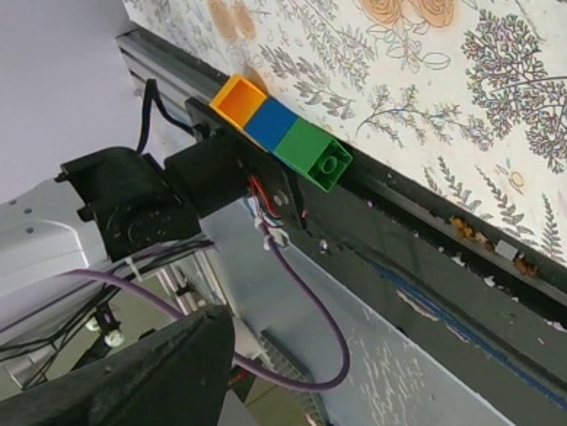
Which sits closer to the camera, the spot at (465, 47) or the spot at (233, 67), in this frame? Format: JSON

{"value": "spot at (465, 47)"}

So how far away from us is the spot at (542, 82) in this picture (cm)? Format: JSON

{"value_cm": 23.9}

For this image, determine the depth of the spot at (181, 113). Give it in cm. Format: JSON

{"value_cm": 74.3}

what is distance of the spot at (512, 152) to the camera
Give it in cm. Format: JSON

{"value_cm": 27.6}

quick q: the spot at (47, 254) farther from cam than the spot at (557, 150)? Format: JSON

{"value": true}

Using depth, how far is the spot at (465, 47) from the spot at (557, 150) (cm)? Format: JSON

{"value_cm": 6.2}

